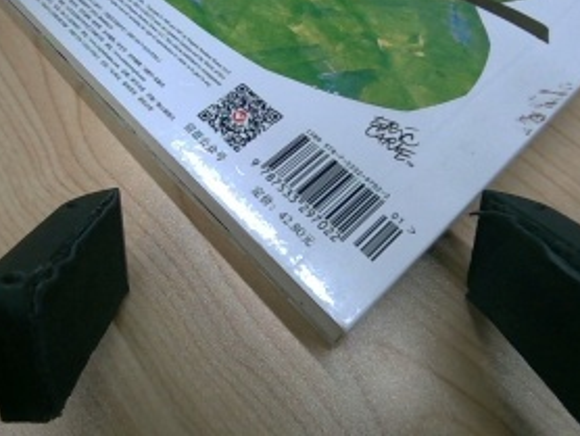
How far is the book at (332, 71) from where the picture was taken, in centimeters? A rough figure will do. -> Roughly 11 centimeters.
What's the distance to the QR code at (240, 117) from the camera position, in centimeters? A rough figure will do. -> Looks like 11 centimeters.
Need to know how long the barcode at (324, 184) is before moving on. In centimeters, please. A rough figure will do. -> Roughly 2 centimeters.
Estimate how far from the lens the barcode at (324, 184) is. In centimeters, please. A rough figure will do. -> Close to 10 centimeters.
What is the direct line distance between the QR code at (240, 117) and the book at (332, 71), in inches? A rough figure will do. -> Straight line: 1 inch.
